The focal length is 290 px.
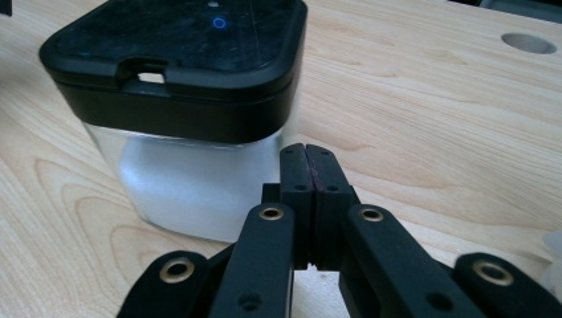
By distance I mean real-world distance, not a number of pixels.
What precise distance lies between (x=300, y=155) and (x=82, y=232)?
113 mm

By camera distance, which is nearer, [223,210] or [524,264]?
[223,210]

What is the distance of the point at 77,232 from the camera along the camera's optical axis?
136 mm

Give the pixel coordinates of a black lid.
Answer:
[179,40]

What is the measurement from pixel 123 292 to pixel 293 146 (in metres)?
0.09

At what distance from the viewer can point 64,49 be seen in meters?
0.08

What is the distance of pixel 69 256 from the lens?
0.13m

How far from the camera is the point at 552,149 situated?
185 mm

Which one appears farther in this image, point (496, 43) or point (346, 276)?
point (496, 43)

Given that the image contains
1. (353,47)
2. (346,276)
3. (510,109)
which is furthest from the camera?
(353,47)

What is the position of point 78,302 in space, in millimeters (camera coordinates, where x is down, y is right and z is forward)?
(58, -81, 115)

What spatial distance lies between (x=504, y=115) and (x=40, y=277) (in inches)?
11.43

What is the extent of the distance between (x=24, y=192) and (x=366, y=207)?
0.575 ft

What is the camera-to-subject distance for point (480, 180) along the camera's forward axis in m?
0.17

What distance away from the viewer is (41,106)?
0.666 ft

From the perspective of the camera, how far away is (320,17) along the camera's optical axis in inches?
12.92

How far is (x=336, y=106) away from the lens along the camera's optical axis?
21.1 centimetres

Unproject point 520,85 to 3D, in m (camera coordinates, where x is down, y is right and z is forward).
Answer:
(-0.061, 0.200, 0.238)
